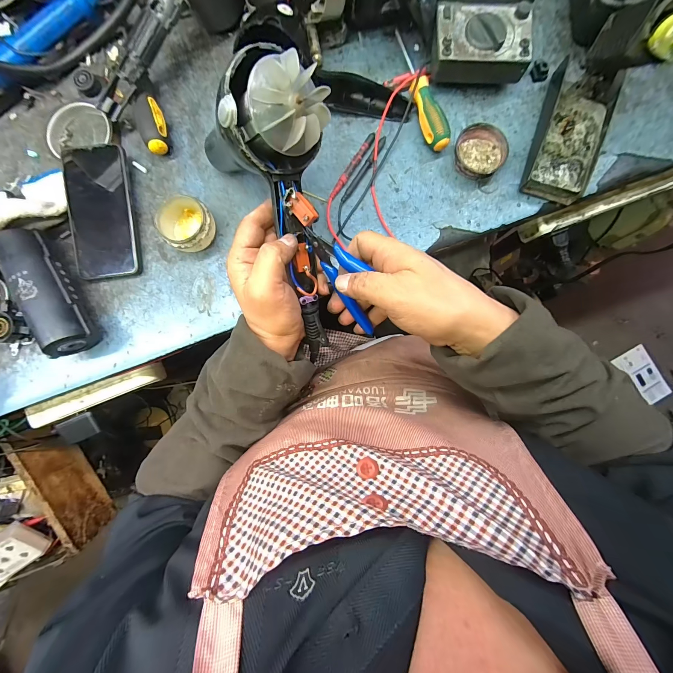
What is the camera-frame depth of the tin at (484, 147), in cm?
35.6
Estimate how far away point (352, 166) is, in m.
0.361
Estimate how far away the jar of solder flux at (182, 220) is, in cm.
35.3
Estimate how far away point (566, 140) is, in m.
0.330
